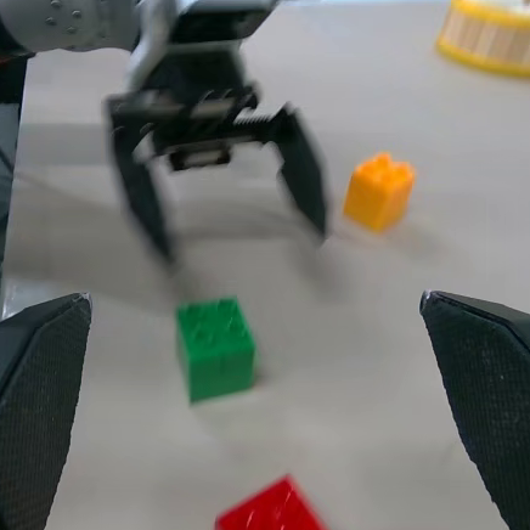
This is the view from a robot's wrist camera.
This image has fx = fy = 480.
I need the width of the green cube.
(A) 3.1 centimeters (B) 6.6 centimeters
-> A
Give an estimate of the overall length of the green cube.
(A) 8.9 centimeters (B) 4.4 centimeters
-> B
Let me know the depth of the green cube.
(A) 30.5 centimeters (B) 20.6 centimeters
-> B
